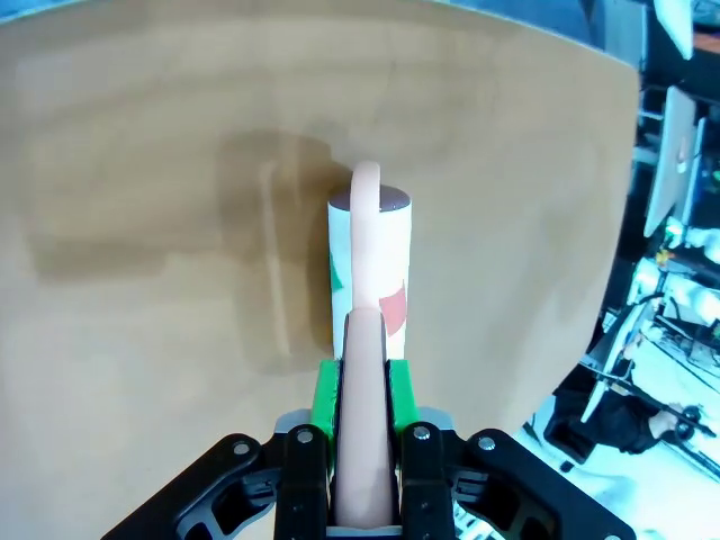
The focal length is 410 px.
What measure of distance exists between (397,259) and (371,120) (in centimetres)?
7.8

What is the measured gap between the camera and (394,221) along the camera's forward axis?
0.18 m

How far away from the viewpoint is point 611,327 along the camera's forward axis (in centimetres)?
160.8

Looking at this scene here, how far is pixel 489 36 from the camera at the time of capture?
242mm

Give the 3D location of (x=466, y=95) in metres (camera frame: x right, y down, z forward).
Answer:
(0.072, -0.121, 0.248)

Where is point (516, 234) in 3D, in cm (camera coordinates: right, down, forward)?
(14.7, -3.9, 35.7)

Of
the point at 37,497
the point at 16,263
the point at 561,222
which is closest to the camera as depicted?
the point at 16,263

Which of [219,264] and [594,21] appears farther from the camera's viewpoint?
[594,21]

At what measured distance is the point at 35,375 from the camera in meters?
0.14

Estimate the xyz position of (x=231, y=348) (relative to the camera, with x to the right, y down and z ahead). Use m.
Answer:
(-0.065, 0.037, 0.201)

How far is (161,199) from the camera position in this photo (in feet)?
0.50

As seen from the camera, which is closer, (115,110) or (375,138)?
(115,110)

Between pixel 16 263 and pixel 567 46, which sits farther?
pixel 567 46

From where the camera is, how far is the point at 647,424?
69.52 inches

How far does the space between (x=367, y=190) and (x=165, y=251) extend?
0.09m

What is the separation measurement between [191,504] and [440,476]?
5.7cm

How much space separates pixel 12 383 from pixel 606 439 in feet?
7.90

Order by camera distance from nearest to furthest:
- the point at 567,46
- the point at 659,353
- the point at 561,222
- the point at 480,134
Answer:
the point at 480,134 → the point at 567,46 → the point at 561,222 → the point at 659,353

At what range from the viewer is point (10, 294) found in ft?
0.39

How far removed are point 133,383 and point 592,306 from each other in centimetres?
73.3

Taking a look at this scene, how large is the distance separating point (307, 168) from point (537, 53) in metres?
0.24

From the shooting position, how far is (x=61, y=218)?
12.7cm

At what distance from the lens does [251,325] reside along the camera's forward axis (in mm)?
204
